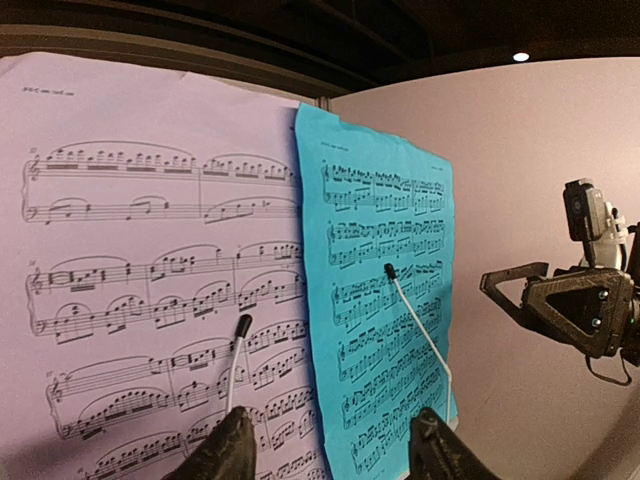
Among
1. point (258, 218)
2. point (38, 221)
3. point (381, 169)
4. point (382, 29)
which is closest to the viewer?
point (38, 221)

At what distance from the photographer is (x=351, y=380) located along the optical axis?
0.221 meters

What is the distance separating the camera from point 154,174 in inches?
5.30

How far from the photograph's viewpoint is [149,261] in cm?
13.4

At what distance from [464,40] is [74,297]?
3394 millimetres

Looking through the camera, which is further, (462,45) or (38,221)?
(462,45)

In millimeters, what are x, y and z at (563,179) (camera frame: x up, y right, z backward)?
(129, 430, -505)

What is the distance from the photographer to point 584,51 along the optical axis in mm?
1923

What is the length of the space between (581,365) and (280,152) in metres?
0.695

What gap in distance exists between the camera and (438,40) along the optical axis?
8.680 ft

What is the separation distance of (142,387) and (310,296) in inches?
4.17

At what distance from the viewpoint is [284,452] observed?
7.14 inches

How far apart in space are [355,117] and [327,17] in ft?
7.250

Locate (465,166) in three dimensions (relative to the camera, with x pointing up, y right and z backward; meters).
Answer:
(0.168, 0.275, -0.626)

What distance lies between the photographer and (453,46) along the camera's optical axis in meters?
2.661

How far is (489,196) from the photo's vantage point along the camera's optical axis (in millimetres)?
604

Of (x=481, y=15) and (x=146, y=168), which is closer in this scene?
(x=146, y=168)

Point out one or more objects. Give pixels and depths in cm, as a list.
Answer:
- dark ceiling [450, 25]: 237.1 cm
